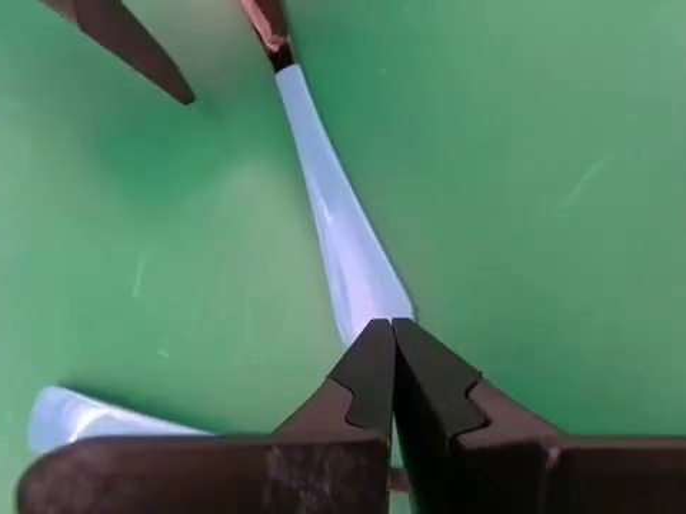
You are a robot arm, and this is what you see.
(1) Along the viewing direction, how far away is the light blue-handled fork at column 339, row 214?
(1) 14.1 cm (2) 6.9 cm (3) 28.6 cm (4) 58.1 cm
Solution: (1) 14.1 cm
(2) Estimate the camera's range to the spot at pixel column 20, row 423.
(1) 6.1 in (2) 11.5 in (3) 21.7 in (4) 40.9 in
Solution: (1) 6.1 in
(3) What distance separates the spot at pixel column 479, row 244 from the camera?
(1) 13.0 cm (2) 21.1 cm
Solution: (1) 13.0 cm
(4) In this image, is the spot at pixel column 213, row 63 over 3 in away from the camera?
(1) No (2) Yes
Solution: (2) Yes
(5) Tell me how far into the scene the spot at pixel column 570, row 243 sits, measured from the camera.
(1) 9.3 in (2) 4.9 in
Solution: (2) 4.9 in
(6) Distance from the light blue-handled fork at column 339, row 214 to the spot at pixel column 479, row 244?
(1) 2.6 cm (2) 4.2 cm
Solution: (2) 4.2 cm
